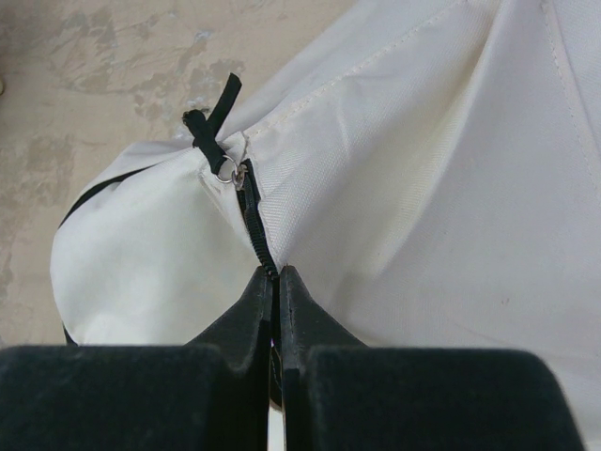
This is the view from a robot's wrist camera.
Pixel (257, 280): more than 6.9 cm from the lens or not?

Yes.

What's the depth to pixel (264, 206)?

Roughly 17.3 cm.

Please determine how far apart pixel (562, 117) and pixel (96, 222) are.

Roughly 30.1 cm.

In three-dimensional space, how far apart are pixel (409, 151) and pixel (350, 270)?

Roughly 8.2 cm.

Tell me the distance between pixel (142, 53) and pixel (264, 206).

Roughly 34.0 cm.

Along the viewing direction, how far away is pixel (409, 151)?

Roughly 24.8 cm.

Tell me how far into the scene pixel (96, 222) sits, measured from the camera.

Roughly 24.5 cm.

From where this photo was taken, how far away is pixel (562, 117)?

Roughly 26.6 cm.

